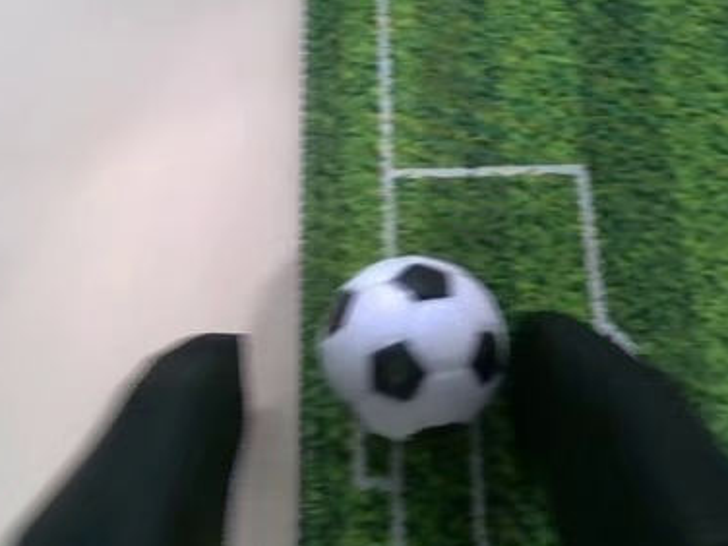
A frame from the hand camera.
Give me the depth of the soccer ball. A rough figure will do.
8 cm
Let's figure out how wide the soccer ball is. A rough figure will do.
2 cm
